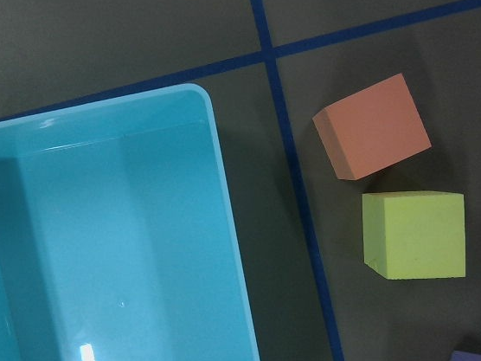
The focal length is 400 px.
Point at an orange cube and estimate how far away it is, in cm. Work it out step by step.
Position in the image: (371, 129)
Endpoints: (326, 149), (416, 109)
Size in pixels = √((416 − 326)² + (149 − 109)²) = 98 px
Real size ≈ 7.5 cm
Depth = focal length × real size / size in pixels = 400 × 7.5 / 98 = 30.6 cm
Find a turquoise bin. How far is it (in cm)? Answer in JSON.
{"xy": [99, 287], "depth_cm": 37.4}
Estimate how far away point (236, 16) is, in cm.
35.5
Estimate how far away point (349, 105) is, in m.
0.303
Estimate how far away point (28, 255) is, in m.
0.374
